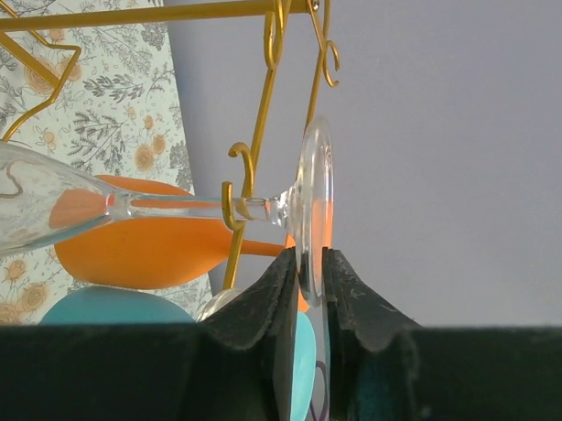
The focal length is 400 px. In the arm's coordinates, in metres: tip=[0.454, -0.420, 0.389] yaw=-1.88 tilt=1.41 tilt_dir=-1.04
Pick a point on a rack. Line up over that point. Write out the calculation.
Rack: pixel (130, 17)
Spot straight below the gripper: left of the image
Error right in the image: about 0.106 m
Error up in the image: about 0.148 m
Image right, in the arm's axes = (cos(yaw), sin(yaw)) = (cos(-1.88), sin(-1.88)) = (-0.304, -0.953)
Image up, in the arm's axes = (-sin(yaw), cos(yaw)) = (0.953, -0.304)
Move = error right * image right + error up * image up = 0.106 * (-0.304, -0.953) + 0.148 * (0.953, -0.304) = (0.109, -0.146) m
New position = tip + move = (0.454, -0.420) + (0.109, -0.146) = (0.563, -0.566) m
Length of the move = sqrt(0.109^2 + (-0.146)^2) = 0.182 m
Lined up already (within 0.02 m)? 0.182 >= 0.02, so no
